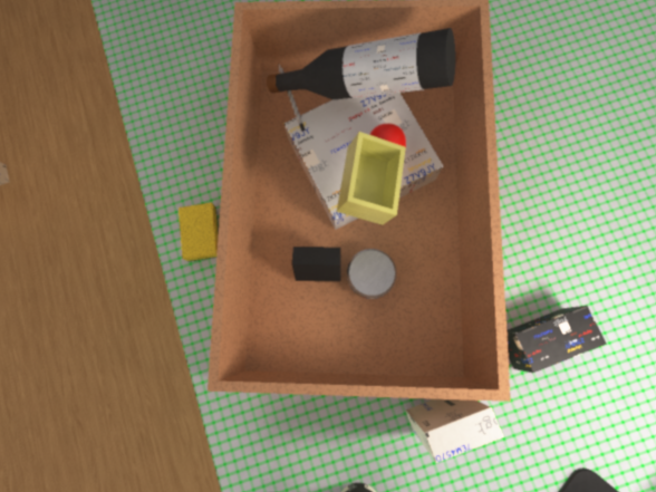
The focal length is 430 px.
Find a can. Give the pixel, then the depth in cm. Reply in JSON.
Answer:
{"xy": [372, 273], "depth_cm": 73.0}

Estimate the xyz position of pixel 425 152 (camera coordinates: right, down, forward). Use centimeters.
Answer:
(16.6, -15.9, 73.6)

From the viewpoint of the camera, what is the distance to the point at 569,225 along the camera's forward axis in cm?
77.4

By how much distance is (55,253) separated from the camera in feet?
5.377

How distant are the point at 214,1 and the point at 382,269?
657 mm

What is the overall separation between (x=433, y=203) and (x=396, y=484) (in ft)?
1.584

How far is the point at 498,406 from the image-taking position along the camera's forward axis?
71.6cm

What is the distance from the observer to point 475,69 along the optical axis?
692mm

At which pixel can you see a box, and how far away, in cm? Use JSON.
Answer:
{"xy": [553, 338], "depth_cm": 66.2}

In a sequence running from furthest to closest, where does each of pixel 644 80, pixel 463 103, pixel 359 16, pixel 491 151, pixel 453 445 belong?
pixel 644 80, pixel 463 103, pixel 359 16, pixel 491 151, pixel 453 445

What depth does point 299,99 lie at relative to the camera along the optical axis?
839mm

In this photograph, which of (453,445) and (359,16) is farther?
(359,16)

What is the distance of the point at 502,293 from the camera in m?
0.586

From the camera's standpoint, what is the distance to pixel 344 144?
74.3cm

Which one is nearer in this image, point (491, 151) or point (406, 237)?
point (491, 151)

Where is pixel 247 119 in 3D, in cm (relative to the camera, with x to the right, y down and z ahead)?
(-13.7, -21.4, 72.9)

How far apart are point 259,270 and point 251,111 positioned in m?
0.284

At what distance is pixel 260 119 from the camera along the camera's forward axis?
833mm

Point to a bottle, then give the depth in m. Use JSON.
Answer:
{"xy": [376, 67], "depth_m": 0.624}

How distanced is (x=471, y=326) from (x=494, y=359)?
111mm
